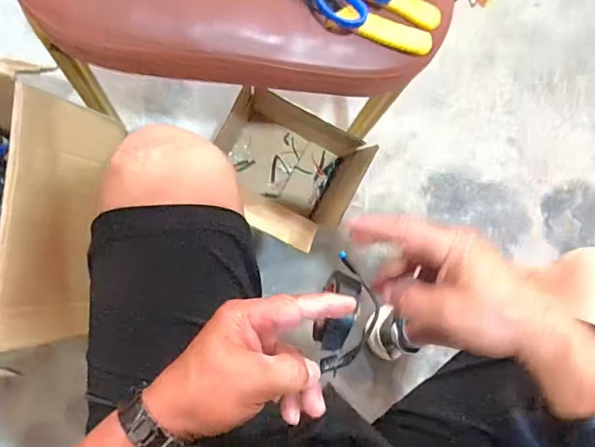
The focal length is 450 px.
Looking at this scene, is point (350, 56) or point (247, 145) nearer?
point (350, 56)

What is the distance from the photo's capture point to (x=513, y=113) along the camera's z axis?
0.887 m

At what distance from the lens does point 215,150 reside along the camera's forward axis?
352 millimetres

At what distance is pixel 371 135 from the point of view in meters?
0.854

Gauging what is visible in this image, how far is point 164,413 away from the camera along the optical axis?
0.275 m

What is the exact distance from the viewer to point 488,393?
0.443 m

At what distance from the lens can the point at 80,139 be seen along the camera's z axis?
1.804ft

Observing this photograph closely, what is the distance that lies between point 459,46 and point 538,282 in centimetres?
60.8

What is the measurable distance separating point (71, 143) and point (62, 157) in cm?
2.0

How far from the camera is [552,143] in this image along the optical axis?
882 millimetres

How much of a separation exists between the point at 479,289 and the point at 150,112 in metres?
0.668

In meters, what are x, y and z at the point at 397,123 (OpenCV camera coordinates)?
(0.190, -0.187, 0.859)

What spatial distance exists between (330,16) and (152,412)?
0.320m

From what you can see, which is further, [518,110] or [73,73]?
[518,110]

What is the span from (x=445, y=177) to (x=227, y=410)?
0.712 metres

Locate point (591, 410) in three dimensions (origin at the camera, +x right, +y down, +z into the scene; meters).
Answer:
(0.182, 0.116, 0.270)

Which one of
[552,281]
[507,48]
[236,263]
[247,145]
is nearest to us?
[236,263]

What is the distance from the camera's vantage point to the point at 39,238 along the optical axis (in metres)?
0.515

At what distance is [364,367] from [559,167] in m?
0.544

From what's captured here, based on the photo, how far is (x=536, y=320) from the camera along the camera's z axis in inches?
11.30

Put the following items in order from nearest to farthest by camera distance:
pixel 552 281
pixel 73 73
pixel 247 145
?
1. pixel 552 281
2. pixel 73 73
3. pixel 247 145

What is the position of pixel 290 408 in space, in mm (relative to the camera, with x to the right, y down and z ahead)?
(-5, 136, 324)

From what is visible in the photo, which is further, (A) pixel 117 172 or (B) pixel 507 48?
(B) pixel 507 48
